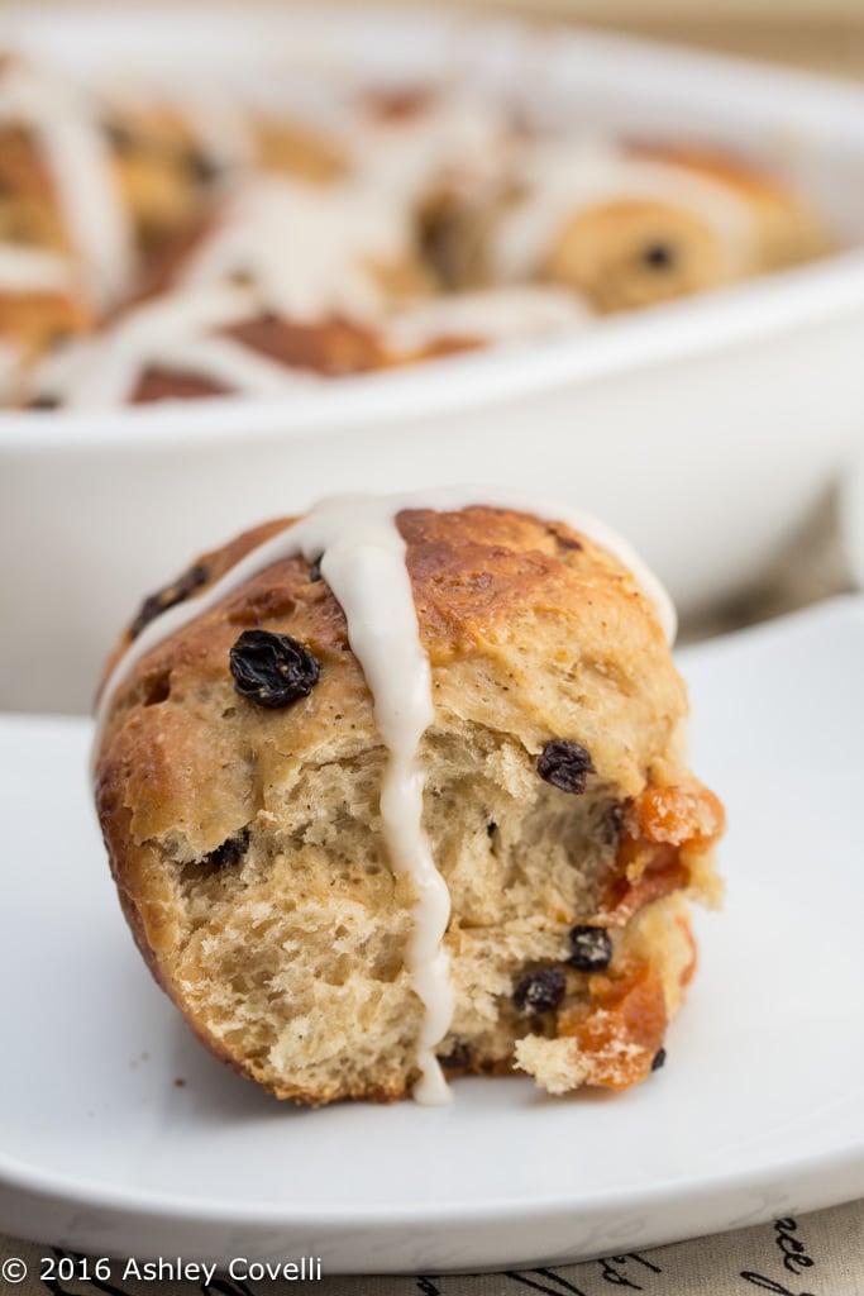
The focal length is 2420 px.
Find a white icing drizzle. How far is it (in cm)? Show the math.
Position in the image: (392, 690)
Edges: (367, 498), (434, 1104)
Size in the image = √((434 - 367)² + (1104 - 498)²) = 610 px
Physical size ≈ 6.3 cm
Distance from the camera = focal length · physical size / size in the image = 2420 · 6.3 / 610 = 25.0 cm
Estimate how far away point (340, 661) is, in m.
0.244
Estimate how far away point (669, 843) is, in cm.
25.1
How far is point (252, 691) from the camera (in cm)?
24.4
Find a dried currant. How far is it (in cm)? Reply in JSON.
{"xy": [272, 667], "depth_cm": 24.3}
